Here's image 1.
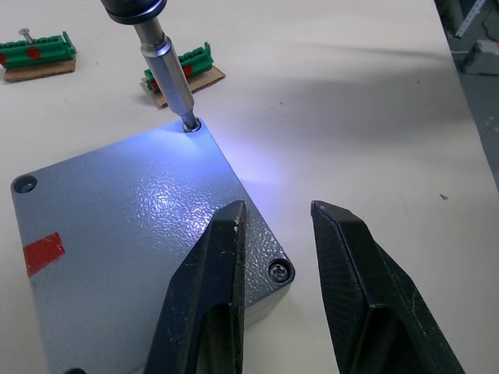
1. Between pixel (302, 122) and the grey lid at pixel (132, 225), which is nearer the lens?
grey lid at pixel (132, 225)
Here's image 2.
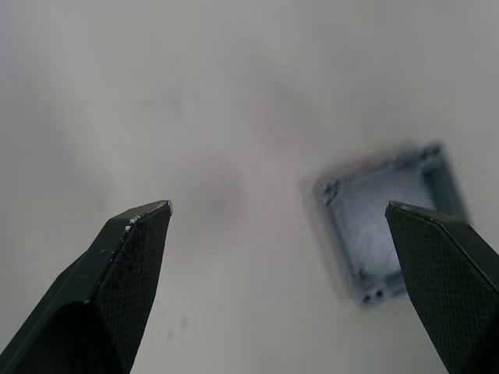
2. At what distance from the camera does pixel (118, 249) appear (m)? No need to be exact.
0.06
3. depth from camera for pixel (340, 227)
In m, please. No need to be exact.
0.17
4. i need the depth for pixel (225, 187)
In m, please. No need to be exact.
0.17
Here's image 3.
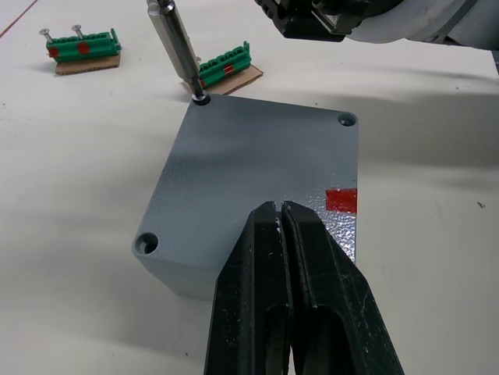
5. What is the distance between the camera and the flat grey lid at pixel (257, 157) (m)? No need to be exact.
0.11
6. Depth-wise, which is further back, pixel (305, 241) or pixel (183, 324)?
pixel (183, 324)
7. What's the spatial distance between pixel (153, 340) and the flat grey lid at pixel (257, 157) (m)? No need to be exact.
0.09
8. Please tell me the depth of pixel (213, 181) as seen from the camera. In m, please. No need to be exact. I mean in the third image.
0.11
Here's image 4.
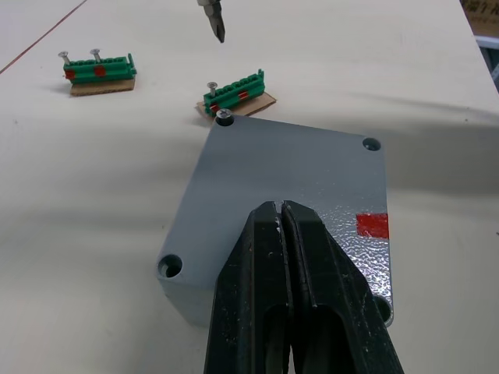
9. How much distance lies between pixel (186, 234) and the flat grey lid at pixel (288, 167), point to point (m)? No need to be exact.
0.05
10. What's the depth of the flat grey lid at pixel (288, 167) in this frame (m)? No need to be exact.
0.12
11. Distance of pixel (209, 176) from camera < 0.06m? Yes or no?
No
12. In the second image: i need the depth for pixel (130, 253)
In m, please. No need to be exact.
0.07
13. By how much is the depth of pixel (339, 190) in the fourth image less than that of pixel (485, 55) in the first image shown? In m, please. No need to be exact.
1.07
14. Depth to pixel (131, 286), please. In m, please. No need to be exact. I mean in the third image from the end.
0.07
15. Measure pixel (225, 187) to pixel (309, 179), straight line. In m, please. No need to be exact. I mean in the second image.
0.05
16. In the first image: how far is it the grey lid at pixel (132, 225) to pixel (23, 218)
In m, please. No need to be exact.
0.04
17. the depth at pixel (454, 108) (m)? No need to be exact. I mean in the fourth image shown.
0.23
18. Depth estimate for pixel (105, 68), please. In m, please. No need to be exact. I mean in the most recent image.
0.22
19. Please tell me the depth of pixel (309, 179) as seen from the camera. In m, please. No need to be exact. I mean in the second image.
0.18
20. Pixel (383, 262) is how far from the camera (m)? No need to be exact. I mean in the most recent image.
0.10
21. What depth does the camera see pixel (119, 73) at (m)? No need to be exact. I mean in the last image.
0.22
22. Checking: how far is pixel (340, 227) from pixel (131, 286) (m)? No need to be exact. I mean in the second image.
0.13
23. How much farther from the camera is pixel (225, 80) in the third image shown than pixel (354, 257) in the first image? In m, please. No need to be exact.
0.15
